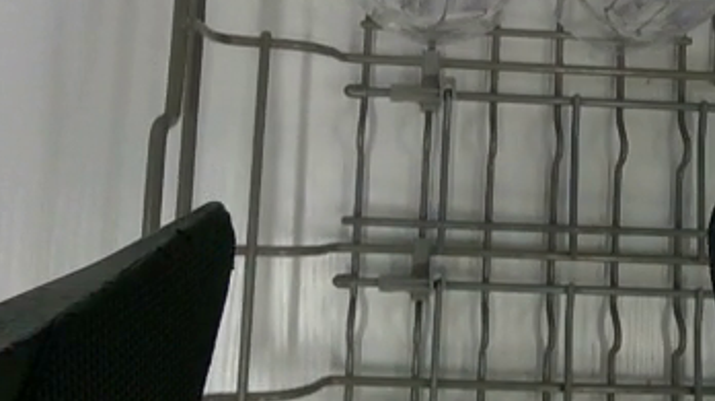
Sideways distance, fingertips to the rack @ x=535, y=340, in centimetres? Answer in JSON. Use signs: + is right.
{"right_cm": 3.0}
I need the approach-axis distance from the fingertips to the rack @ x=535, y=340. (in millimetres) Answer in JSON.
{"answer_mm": 70}
